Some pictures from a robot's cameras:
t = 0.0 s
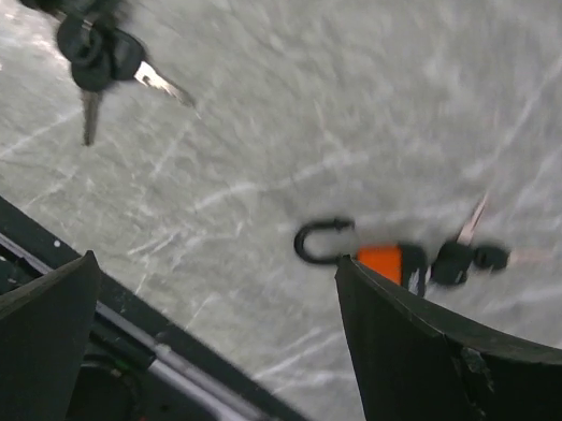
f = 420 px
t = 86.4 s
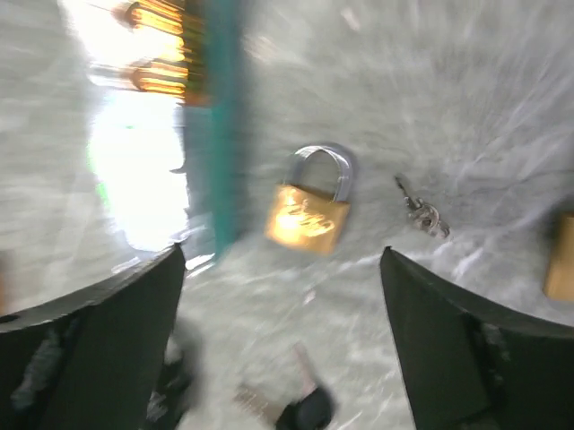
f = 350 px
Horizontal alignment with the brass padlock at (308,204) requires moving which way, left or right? right
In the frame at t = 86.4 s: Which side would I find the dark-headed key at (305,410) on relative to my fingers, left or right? right
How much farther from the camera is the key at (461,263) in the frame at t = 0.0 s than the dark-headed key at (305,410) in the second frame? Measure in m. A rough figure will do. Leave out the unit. 0.04
